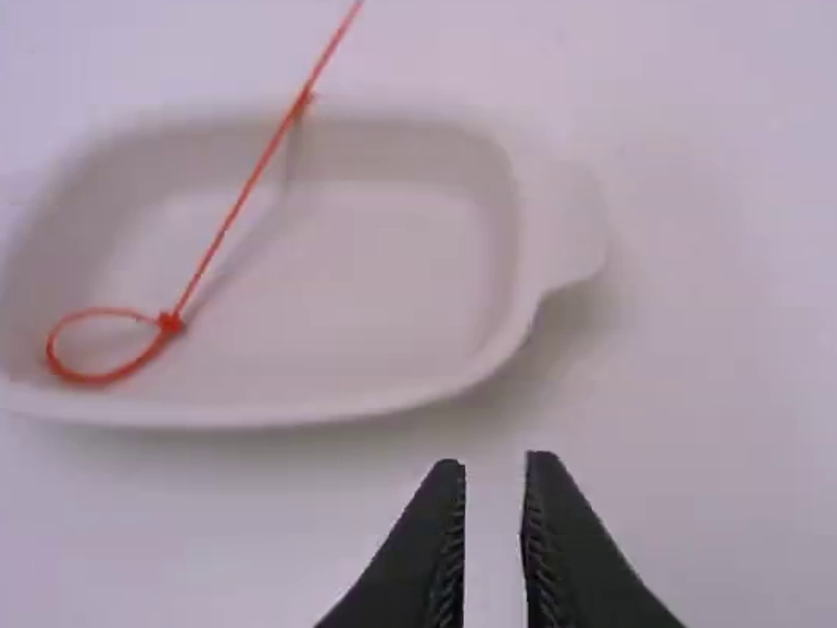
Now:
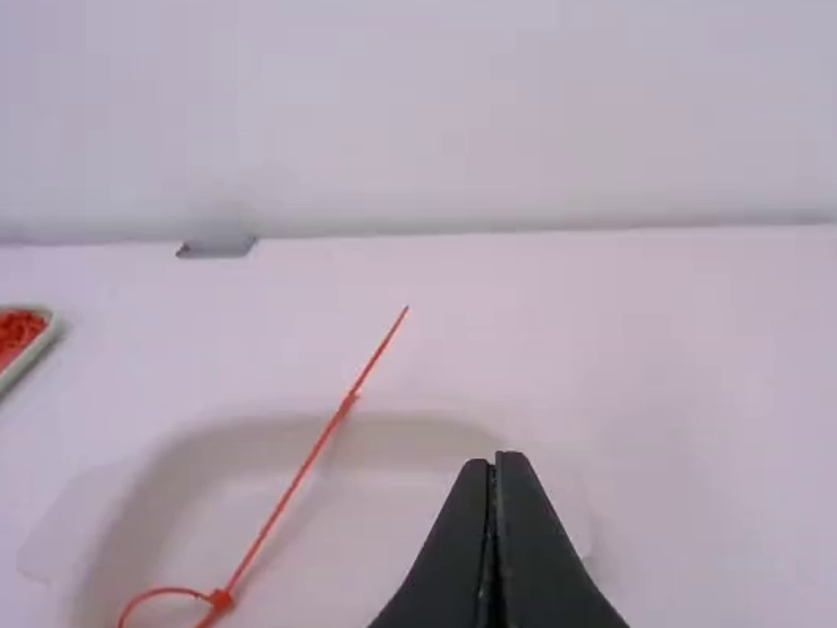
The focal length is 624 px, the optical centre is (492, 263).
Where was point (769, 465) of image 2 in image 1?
[817, 172]
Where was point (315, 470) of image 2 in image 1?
[270, 179]
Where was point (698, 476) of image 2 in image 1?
[731, 184]
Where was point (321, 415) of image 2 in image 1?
[271, 115]
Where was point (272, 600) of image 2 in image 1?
[229, 318]
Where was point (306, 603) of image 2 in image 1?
[267, 321]
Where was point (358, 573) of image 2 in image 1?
[327, 289]
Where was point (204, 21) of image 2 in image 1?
out of view
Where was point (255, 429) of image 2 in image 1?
[189, 132]
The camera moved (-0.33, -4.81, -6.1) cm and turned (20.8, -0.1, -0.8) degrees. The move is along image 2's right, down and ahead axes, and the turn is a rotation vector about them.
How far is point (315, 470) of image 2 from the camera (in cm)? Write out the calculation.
Same point in image 1: (270, 179)
Lens distortion: small
Corrected for the turn = (270, 179) rotated by (-20.8, 0.1, 0.8) degrees = (267, 405)
Disparity in y = 405 − 470 = -65 px
Pixels from centre = 405 − 263 = 142 px
Depth = (focal length × move down − pixels from centre × move ahead) / disparity = (624 × (-4.81) − 142 × (-6.1)) / (-65) = (-3001.44 − (-866.2)) / (-65) = -2135.24 / (-65) = 32.8 cm
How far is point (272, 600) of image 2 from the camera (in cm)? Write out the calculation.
Same point in image 1: (229, 318)
Lens distortion: small
Corrected for the turn = (229, 318) rotated by (-20.8, 0.1, 0.8) degrees = (200, 561)
Disparity in x = 200 − 272 = -72 px
Pixels from centre = 200 − 492 = -292 px
Depth = (focal length × move right − pixels from centre × move ahead) / disparity = (624 × (-0.33) − (-292) × (-6.1)) / (-72) = (-205.92 − 1781.2) / (-72) = -1987.12 / (-72) = 27.6 cm
